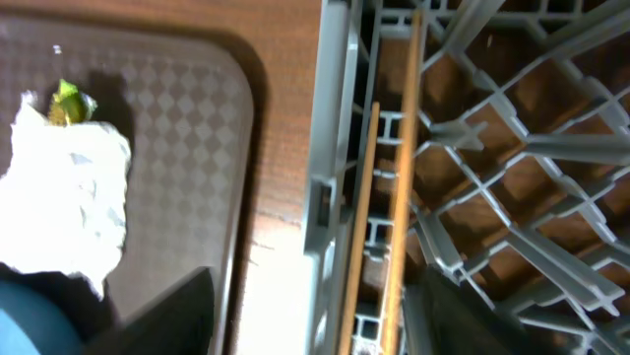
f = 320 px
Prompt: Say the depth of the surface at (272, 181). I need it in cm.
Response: 23.7 centimeters

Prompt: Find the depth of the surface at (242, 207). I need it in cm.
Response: 24.4 centimeters

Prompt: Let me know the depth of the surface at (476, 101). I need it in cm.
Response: 19.5 centimeters

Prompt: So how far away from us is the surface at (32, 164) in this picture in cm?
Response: 23.2 centimeters

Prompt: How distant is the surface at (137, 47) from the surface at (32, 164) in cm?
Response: 11.5 centimeters

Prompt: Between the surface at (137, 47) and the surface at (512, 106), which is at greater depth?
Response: the surface at (137, 47)

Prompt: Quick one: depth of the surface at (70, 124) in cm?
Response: 22.9 centimeters

